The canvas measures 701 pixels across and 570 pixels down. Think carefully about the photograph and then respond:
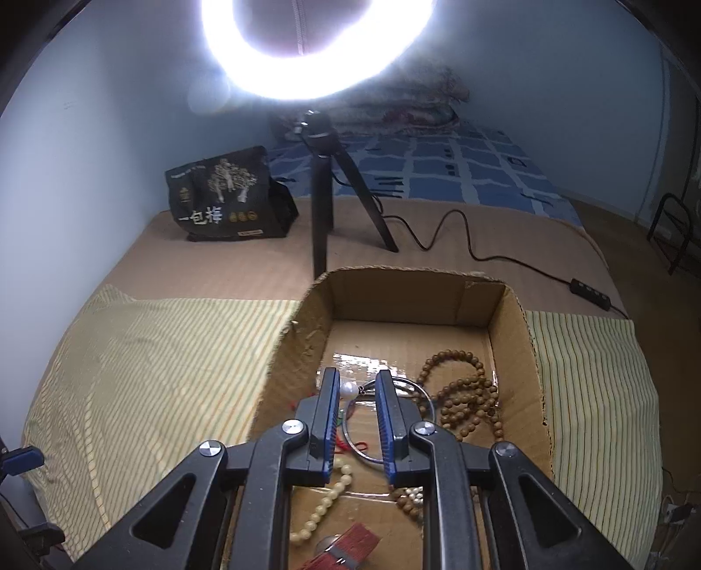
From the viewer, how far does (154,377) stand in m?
0.248

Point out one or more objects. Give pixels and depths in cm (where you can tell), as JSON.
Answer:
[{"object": "watch", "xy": [350, 547]}, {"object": "box", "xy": [517, 333], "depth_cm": 18.0}, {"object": "metal bangle", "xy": [421, 390]}, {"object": "white pearl pendant", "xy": [349, 390], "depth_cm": 21.5}]

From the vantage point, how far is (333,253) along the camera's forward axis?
0.365 metres

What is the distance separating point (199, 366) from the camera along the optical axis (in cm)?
25.4

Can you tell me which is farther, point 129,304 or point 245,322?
point 129,304

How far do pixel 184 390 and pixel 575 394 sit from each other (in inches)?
15.40

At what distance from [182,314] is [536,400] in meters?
0.394

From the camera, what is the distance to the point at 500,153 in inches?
28.21

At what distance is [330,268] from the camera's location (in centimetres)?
34.5

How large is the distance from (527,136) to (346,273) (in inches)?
59.74

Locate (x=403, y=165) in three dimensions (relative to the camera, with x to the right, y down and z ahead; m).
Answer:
(0.132, -0.364, 0.625)

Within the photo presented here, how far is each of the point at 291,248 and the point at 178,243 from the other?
0.900ft

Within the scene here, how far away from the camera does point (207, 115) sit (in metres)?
0.603

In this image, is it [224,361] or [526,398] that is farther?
[224,361]

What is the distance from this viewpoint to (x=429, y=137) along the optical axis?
0.817 metres

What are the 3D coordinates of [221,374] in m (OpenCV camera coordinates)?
(-0.135, 0.070, 0.246)

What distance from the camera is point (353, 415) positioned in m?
0.203

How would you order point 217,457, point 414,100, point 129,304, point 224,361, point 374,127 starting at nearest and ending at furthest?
point 217,457 < point 224,361 < point 129,304 < point 414,100 < point 374,127
